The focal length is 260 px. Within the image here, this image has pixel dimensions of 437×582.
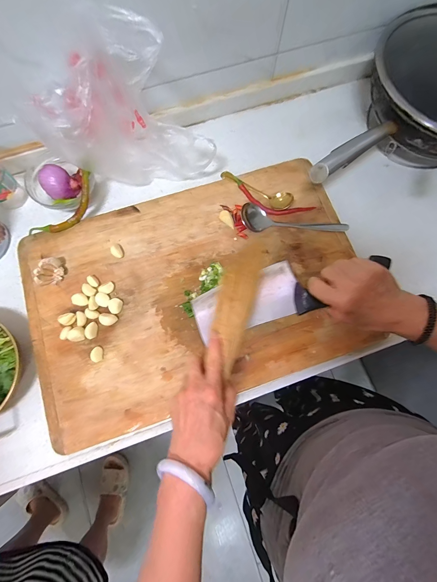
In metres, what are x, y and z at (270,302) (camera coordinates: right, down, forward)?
(0.074, 0.017, 0.379)

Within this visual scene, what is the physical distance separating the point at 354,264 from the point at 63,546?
101.5cm

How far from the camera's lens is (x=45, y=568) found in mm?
644

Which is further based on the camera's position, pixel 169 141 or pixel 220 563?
pixel 220 563

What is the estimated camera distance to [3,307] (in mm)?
494

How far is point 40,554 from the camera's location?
0.689 meters

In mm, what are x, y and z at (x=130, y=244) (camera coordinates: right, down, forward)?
(-168, -89, 505)

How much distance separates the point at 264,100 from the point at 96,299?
56.7cm

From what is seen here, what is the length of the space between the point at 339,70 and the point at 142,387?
783 millimetres

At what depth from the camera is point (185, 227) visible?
511 millimetres

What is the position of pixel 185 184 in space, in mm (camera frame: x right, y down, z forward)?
(-69, -226, 561)

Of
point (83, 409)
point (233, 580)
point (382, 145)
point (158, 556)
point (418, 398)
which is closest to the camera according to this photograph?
point (158, 556)

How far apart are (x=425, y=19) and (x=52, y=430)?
0.971 meters

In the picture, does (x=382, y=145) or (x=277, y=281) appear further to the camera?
(x=382, y=145)

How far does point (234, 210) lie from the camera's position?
0.518 metres

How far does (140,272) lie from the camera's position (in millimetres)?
492

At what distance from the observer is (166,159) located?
1.691 feet

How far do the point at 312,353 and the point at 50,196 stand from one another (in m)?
0.573

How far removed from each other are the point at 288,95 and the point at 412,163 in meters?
0.317

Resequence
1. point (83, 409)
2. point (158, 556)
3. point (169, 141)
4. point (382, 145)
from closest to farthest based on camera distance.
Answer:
point (158, 556) < point (83, 409) < point (169, 141) < point (382, 145)

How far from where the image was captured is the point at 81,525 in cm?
105.7

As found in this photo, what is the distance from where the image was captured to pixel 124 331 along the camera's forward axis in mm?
464

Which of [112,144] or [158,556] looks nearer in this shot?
[158,556]
